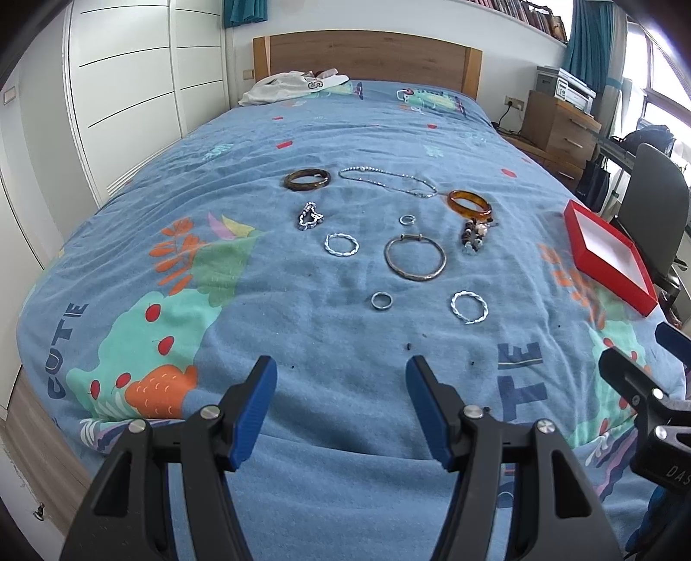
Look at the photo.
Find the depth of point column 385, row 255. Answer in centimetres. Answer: 29.2
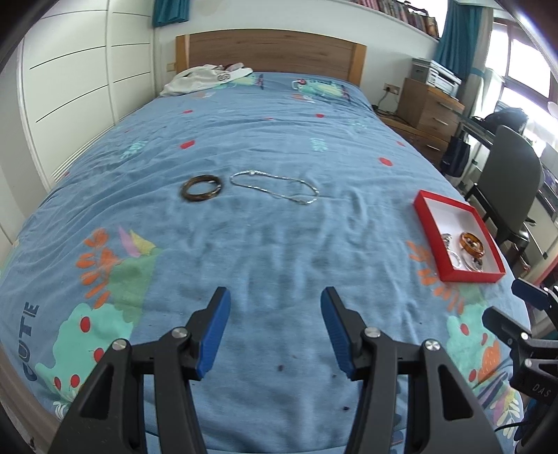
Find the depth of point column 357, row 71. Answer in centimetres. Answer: 130.6
